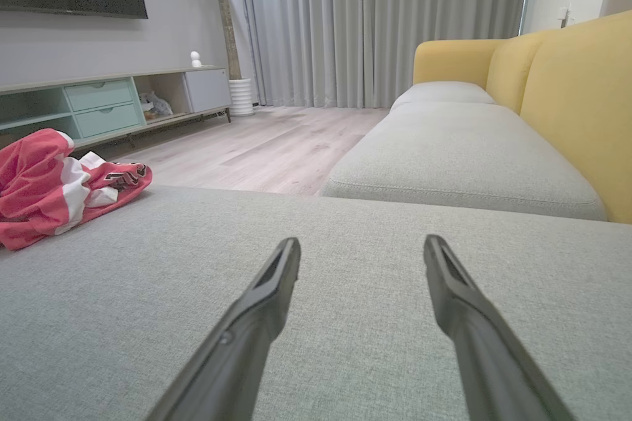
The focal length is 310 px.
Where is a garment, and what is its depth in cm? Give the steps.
Position in the image: (26, 185)
Edge pixels: (20, 139), (62, 233)
Apparent span = √((62 − 20)² + (233 − 139)²) = 103 px
Actual span ≈ 12.3 cm
Distance = focal length × actual span / apparent span = 310 × 12.3 / 103 = 37.0 cm
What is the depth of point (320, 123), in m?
2.859
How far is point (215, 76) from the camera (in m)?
2.682
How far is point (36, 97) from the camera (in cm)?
167.1
